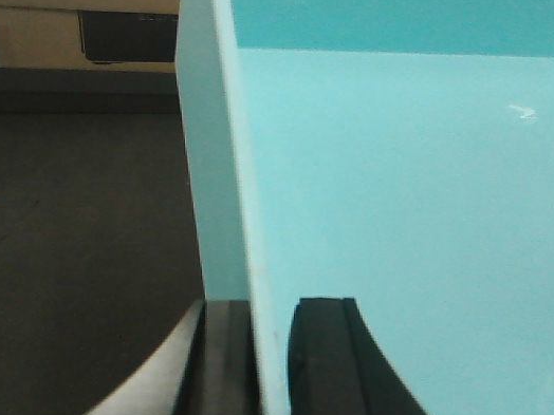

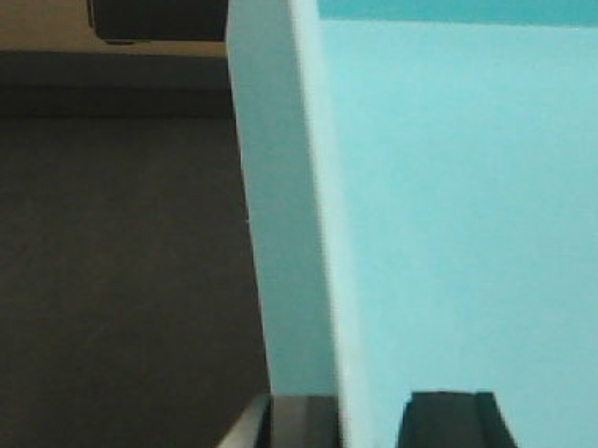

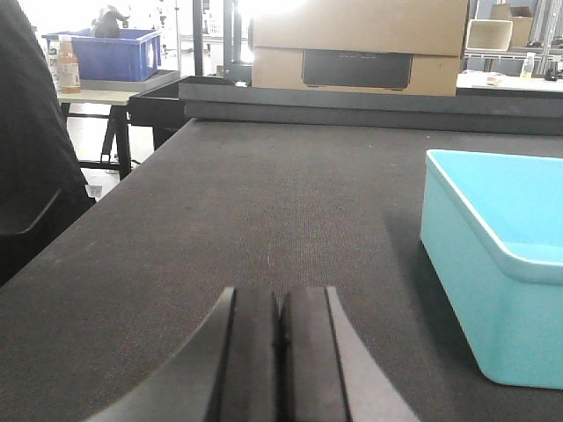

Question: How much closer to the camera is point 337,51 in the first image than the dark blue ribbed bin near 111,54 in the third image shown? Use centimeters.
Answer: 128

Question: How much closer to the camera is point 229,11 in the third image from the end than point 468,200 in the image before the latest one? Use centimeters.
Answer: 8

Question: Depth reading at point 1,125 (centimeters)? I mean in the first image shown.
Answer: 82

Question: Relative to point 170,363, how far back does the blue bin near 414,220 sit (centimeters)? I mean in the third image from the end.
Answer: 14

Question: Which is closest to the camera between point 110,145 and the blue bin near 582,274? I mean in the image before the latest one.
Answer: blue bin near 582,274

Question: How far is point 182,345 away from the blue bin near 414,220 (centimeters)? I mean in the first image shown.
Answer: 16

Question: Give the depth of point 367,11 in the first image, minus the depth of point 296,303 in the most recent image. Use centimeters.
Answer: 14

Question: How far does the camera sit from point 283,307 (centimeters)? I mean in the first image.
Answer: 20

